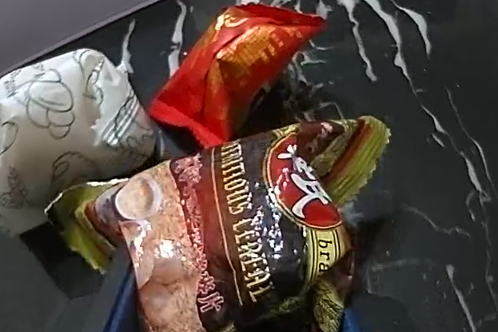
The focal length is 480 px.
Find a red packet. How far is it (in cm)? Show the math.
Pixel: (237, 71)
Edge pixels: (183, 129), (280, 8)
Size in the image = sqrt((280 - 183)^2 + (129 - 8)^2) = 155 px
Real size ≈ 6.2 cm
Depth = focal length * real size / size in the image = 480 * 6.2 / 155 = 19.2 cm
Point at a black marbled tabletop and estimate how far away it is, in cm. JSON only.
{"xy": [465, 94], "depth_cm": 18.3}
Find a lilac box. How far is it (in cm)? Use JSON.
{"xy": [25, 0], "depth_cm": 24.5}
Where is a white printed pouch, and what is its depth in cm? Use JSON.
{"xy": [56, 134], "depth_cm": 14.7}
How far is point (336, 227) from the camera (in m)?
0.096
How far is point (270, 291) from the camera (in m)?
0.090
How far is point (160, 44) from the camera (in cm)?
24.9
